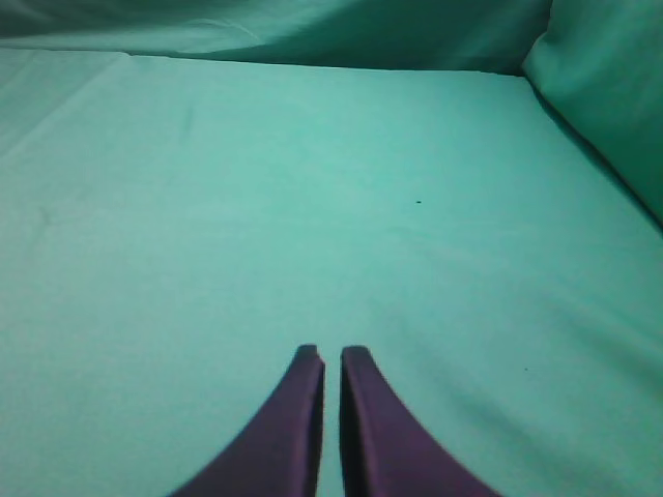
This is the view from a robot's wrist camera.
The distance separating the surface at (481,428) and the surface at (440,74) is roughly 50.7 cm.
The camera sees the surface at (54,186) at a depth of 41.9 cm.
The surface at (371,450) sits 7.4 cm from the camera.
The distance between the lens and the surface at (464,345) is 29.8 cm.
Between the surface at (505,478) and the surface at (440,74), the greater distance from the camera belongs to the surface at (440,74).
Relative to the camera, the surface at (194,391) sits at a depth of 26.6 cm.
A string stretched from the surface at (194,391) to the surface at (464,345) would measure 15.3 cm.
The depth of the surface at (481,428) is 25.6 cm.
